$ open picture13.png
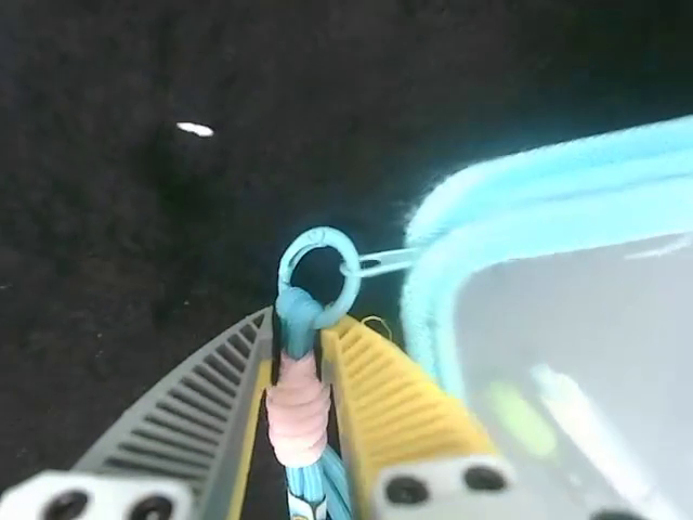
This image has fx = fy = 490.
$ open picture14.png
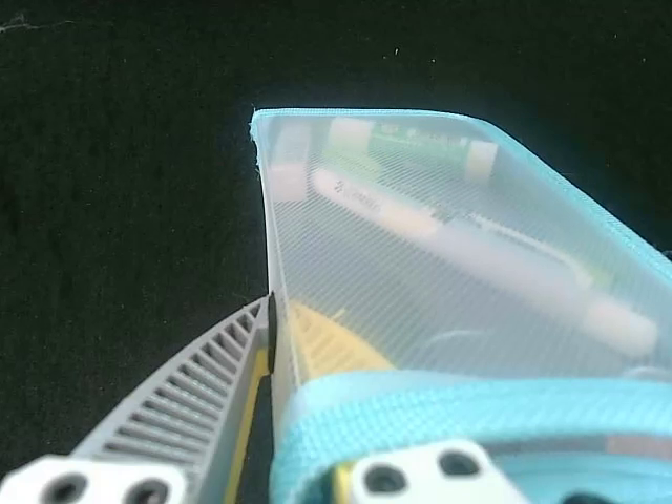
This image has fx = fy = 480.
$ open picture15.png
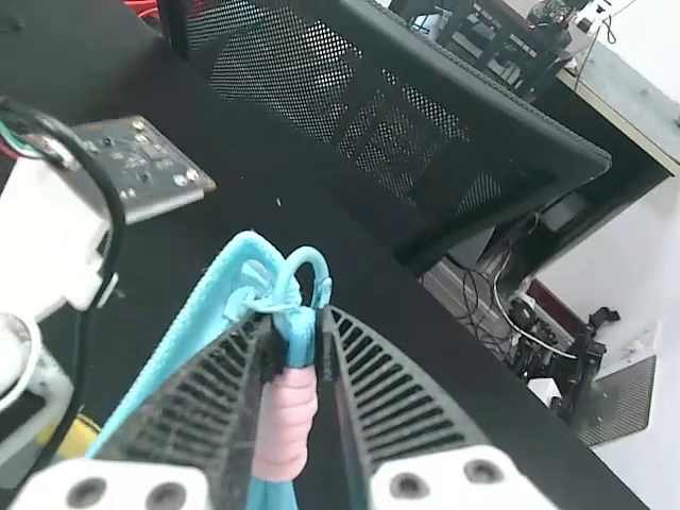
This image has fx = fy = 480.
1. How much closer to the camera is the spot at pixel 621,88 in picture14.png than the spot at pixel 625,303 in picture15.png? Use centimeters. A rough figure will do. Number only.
120
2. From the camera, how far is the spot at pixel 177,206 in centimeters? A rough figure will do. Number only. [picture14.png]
32
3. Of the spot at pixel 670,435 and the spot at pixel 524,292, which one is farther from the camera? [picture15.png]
spot at pixel 524,292
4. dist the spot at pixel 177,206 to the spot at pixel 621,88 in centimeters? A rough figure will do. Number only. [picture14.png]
30
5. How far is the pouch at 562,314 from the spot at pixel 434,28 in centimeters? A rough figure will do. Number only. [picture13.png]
8
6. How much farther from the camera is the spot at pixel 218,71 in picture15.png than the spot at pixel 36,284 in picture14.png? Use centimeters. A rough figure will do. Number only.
25
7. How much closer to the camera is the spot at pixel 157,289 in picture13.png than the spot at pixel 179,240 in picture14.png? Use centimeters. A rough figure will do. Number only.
18
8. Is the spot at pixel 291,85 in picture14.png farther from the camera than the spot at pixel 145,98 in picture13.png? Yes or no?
yes
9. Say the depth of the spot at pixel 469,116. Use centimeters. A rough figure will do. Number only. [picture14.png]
32
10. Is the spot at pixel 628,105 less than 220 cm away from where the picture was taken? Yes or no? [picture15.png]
yes
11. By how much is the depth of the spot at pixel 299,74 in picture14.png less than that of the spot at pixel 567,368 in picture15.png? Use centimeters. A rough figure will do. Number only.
110
